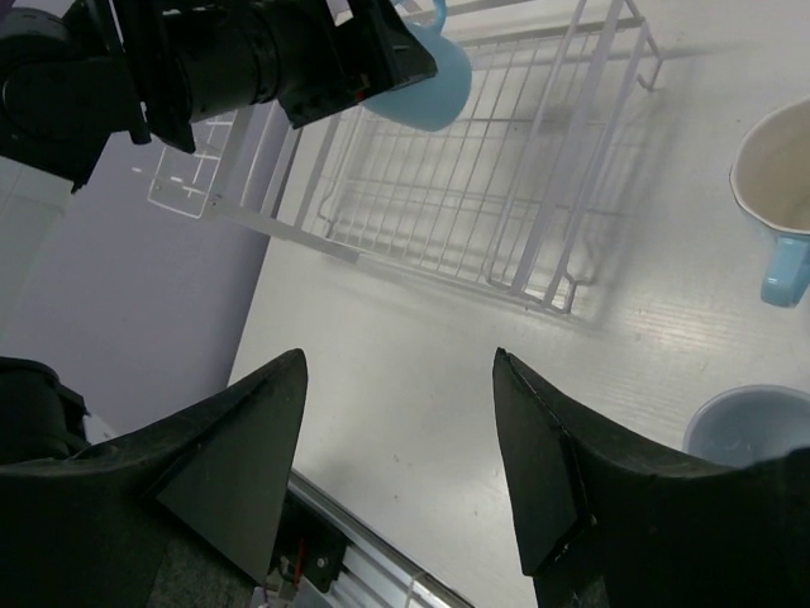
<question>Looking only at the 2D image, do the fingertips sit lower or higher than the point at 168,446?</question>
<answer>In the 2D image, the fingertips appear higher than the point at 168,446.</answer>
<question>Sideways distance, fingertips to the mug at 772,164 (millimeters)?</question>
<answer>220mm to the right or so.</answer>
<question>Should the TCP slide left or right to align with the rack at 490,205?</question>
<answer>The answer is right.</answer>
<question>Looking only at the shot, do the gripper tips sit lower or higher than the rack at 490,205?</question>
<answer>In the shot, the gripper tips appear lower than the rack at 490,205.</answer>
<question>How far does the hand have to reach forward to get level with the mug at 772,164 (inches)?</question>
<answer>About 6.9in along the axis.</answer>
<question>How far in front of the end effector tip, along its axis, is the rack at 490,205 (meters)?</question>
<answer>About 0.350m along the axis.</answer>
